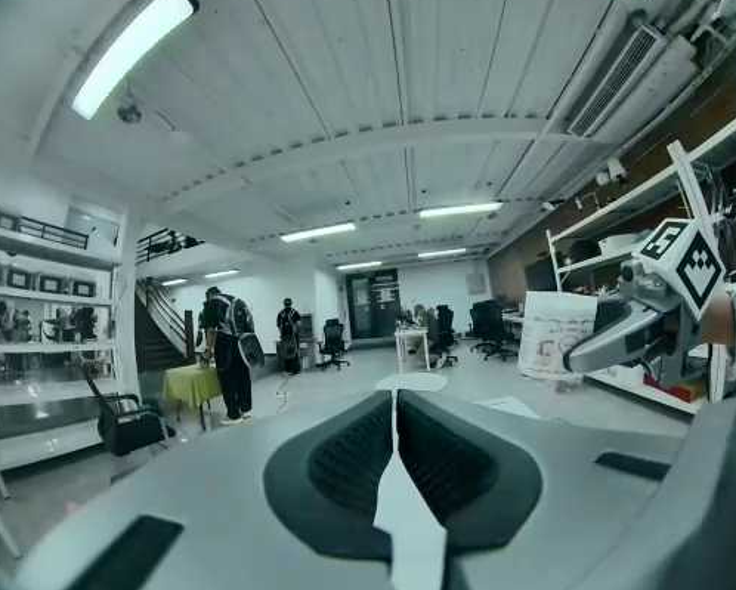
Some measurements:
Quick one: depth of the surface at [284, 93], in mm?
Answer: The surface at [284, 93] sits about 1414 mm away.
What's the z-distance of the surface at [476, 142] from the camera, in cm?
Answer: 210.5 cm or so.
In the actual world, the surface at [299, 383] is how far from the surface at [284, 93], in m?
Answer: It's about 4.298 m.
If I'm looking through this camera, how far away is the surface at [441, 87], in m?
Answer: 1.419 m or so.
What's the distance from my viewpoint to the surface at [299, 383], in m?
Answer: I'd say 4.092 m.
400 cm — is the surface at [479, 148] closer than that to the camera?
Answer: yep
